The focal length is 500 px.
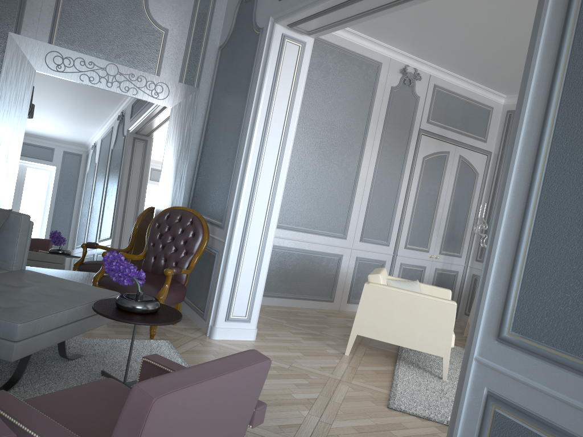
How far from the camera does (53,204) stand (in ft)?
11.9

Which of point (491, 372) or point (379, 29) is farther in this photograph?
point (379, 29)

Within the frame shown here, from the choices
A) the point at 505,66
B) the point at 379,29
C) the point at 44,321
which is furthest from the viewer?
the point at 505,66

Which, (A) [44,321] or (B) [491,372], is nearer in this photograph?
(B) [491,372]

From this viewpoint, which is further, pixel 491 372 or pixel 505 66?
pixel 505 66

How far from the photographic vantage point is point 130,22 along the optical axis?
390cm

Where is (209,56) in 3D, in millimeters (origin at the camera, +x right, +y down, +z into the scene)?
(-691, -1291, 4238)

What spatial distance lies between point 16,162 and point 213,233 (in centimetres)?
144

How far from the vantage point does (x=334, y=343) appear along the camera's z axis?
3943mm

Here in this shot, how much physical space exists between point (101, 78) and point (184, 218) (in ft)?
4.08

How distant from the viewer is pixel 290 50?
3485 mm

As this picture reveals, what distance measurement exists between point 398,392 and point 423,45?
3.29 meters

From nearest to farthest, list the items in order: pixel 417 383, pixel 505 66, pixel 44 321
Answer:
pixel 44 321 < pixel 417 383 < pixel 505 66

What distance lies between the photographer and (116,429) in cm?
103

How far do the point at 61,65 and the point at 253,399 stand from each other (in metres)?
3.18

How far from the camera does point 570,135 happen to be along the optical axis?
149cm

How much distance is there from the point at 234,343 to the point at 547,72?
2591 mm

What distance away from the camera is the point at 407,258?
18.5 feet

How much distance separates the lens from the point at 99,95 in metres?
3.79

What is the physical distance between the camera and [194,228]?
361 centimetres

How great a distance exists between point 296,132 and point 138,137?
1.50 metres

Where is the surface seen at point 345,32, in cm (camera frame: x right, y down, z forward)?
(52, -171, 486)

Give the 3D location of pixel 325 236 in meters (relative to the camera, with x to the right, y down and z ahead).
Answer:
(0.35, 0.27, 5.06)
